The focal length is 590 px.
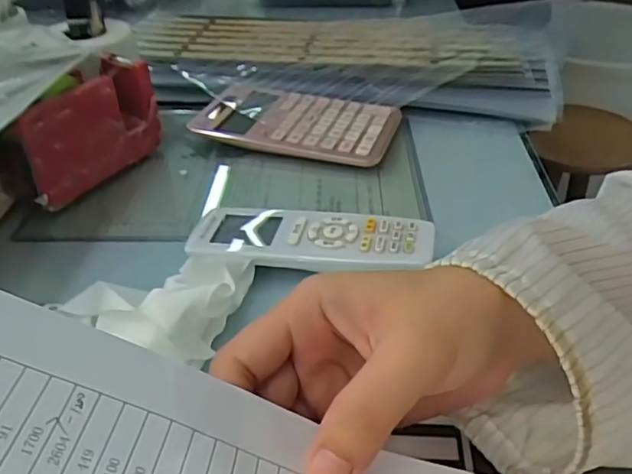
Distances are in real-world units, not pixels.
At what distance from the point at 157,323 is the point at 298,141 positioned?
0.781 feet

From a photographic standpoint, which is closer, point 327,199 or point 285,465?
point 285,465

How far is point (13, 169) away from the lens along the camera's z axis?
432 millimetres

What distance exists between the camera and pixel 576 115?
1.206 metres

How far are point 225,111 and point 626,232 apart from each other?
389mm

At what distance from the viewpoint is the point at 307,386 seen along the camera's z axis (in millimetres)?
229

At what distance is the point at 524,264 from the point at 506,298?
0.069 ft

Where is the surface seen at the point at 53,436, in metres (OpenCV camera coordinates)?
(-0.074, 0.056, 0.168)

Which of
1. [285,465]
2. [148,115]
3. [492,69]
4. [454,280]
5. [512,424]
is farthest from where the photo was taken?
[492,69]

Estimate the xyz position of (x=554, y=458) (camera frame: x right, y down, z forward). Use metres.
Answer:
(0.101, 0.093, 0.251)

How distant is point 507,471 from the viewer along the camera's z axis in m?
0.245

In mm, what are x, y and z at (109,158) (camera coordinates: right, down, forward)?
(-168, -64, 482)

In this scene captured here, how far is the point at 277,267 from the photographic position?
38.4 cm

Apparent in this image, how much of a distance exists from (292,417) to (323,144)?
0.325 metres

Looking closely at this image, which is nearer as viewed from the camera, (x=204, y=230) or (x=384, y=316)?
(x=384, y=316)

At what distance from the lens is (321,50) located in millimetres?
656

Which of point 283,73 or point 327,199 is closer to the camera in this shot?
point 327,199

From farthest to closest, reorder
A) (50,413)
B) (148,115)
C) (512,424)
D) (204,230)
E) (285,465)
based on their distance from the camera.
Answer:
1. (148,115)
2. (204,230)
3. (512,424)
4. (285,465)
5. (50,413)

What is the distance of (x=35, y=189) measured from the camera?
436 millimetres

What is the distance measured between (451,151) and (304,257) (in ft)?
0.848

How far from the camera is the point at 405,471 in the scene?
212 millimetres

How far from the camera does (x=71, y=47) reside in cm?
51.4

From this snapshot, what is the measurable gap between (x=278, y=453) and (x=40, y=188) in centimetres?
32.4
